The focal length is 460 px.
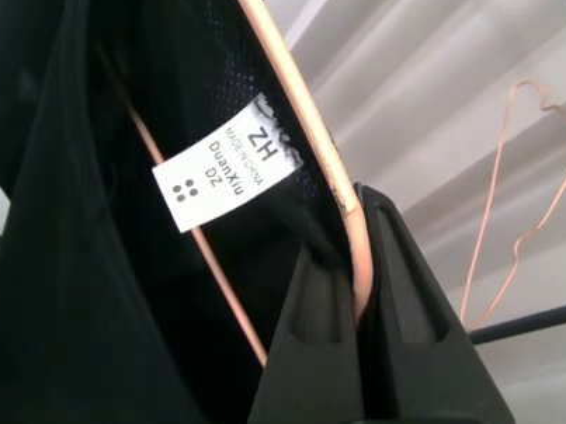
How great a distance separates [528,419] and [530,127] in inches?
27.85

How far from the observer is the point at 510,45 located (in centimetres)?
91.8

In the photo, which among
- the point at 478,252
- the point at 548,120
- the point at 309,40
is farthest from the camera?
the point at 309,40

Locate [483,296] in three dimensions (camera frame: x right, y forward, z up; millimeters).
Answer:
(507, 1114, -214)

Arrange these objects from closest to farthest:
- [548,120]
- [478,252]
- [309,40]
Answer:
[548,120]
[478,252]
[309,40]

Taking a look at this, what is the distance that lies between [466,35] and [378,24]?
0.272 metres

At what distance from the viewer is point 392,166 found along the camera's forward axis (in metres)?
1.266

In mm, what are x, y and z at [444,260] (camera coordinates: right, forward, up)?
(430, 1186, -128)

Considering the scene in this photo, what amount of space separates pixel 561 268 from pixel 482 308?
23.7 centimetres

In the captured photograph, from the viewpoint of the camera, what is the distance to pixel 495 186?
1028 mm

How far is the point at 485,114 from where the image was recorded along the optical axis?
100.5 cm

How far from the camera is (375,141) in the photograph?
1.291 metres

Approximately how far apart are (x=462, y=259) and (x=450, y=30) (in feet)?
1.835

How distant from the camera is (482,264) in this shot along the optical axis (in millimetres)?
1100

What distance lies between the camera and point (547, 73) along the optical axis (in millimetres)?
871

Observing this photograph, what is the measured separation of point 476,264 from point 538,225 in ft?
0.653

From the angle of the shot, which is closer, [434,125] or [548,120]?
[548,120]

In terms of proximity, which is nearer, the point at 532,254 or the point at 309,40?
the point at 532,254

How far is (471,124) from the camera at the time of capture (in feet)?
3.415

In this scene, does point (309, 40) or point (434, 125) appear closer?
point (434, 125)

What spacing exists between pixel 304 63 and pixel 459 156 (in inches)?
23.92

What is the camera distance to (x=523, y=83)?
895 millimetres

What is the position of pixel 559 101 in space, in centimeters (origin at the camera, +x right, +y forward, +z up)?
(55.0, 86.6, 22.0)
